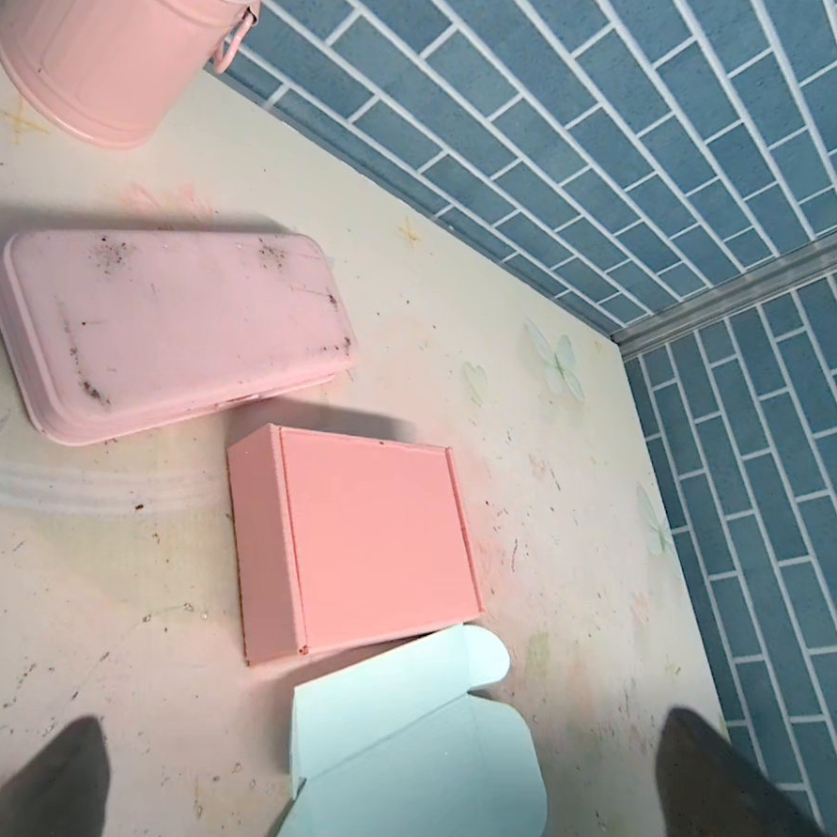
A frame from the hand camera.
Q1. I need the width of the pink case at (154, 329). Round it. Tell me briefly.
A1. About 9 cm, judging by the image.

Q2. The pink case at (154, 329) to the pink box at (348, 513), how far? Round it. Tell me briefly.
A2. Just about 13 cm.

